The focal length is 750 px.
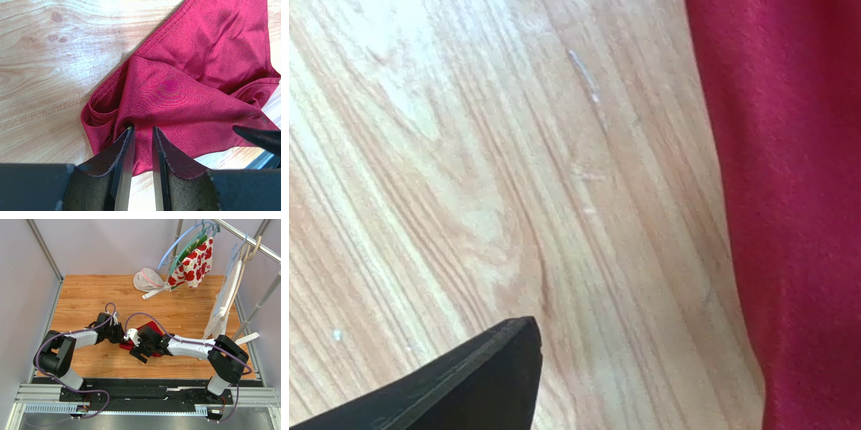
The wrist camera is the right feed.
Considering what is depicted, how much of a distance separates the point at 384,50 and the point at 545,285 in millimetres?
62

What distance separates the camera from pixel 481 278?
0.18m

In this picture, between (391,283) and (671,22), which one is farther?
(391,283)

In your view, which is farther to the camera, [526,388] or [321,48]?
[321,48]

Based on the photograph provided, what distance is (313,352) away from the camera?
19.2 cm

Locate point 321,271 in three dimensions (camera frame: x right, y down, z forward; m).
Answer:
(-0.057, 0.013, 0.188)

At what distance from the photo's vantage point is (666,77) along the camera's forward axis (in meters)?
0.17

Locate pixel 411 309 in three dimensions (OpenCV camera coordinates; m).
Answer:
(-0.037, 0.022, 0.186)

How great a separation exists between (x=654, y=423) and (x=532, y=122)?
0.254 ft

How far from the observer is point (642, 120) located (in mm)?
169

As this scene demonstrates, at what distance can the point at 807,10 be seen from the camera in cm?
15.4

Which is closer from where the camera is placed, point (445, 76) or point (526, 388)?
point (526, 388)

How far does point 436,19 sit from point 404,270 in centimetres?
5.7

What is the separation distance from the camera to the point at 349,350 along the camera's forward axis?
191mm

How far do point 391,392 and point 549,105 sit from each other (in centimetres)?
8.0

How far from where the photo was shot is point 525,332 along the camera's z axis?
0.15m

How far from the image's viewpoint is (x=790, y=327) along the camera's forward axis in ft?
0.54

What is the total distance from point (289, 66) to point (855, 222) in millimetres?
129

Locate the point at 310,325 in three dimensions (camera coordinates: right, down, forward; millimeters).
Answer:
(-61, 26, 191)

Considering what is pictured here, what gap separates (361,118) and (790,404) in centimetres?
11.7

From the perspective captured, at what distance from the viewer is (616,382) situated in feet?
0.60
